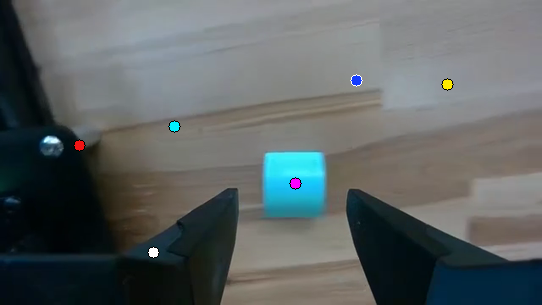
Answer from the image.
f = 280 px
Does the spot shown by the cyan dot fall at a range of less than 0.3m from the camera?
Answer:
Yes.
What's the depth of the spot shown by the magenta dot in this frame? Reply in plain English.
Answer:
0.130m from the camera.
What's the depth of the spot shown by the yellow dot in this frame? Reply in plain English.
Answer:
That's 0.132m.
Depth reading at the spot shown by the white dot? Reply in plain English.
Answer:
I'd say 0.059m.
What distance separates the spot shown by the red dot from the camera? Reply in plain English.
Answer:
The spot shown by the red dot sits about 0.126m away.
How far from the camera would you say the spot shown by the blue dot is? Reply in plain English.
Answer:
Close to 0.133m.
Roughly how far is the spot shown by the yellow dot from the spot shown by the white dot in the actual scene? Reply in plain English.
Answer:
Best guess: 0.144m.
